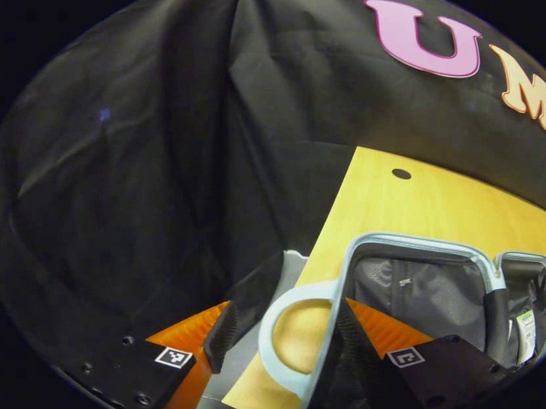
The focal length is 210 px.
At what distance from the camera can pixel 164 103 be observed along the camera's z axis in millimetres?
418

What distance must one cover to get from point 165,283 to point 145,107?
530mm

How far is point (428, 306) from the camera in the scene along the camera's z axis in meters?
0.18

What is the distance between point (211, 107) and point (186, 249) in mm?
489

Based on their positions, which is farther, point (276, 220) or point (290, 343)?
point (276, 220)

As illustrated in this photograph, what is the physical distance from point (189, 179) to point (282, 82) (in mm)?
414

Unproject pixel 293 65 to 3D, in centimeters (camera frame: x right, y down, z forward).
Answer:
(4.6, -44.3, 46.3)

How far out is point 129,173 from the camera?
392 mm

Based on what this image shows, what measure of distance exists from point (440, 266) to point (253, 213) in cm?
67.7

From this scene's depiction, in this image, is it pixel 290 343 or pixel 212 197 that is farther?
pixel 212 197

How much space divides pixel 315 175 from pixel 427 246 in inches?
20.37

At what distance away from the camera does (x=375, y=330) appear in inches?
3.16

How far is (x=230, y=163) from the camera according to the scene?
68.8 centimetres

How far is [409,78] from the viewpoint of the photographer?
36.6 centimetres

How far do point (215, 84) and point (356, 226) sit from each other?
0.60m

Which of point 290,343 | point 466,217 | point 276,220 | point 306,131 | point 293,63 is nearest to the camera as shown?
point 290,343

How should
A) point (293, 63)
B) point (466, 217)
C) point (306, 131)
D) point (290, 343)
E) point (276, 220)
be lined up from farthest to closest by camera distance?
point (276, 220)
point (306, 131)
point (293, 63)
point (466, 217)
point (290, 343)

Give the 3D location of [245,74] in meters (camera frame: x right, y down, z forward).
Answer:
(-0.091, -0.449, 0.520)

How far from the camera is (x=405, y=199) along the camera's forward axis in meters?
0.41

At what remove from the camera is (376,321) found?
9.0 cm

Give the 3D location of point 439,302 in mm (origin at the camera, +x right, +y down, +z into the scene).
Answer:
(209, 138, 175)

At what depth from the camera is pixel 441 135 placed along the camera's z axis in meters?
0.43

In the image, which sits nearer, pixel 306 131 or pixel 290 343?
pixel 290 343
